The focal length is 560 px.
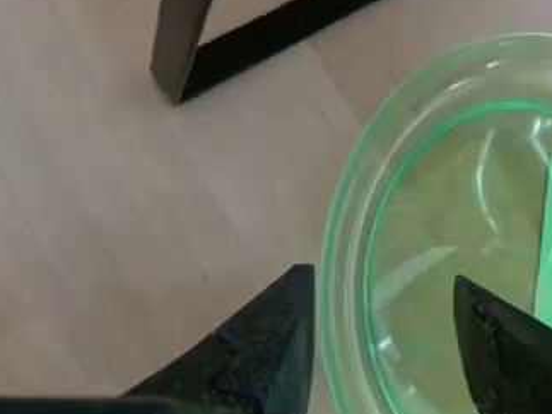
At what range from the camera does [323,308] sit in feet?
0.479

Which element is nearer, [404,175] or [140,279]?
[140,279]

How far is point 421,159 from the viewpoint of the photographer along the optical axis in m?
0.160

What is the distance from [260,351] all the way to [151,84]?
9.0cm

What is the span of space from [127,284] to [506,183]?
0.374ft

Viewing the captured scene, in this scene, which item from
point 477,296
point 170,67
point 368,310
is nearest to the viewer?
point 477,296

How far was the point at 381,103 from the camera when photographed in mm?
158

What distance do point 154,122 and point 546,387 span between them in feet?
0.348

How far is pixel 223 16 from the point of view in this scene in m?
0.148

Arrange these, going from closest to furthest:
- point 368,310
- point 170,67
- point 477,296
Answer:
point 477,296 → point 170,67 → point 368,310

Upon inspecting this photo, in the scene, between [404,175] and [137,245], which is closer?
[137,245]

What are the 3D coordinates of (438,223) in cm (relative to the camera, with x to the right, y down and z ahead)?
(4.7, 0.5, 15.8)

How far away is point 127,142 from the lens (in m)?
0.137

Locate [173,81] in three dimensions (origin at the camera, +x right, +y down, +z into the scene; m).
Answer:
(-0.024, -0.029, 0.131)

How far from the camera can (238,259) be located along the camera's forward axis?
0.464 feet

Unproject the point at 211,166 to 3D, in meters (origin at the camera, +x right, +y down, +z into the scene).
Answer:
(-0.016, -0.010, 0.142)

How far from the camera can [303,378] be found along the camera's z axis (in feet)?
0.295

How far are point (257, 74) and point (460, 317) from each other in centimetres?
8.4

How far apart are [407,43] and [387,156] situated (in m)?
0.036

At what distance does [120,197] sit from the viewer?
0.135 meters

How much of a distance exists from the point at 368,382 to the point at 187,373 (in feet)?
0.301

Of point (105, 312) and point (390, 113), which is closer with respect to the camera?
point (105, 312)

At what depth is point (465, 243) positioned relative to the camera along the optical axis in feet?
0.525
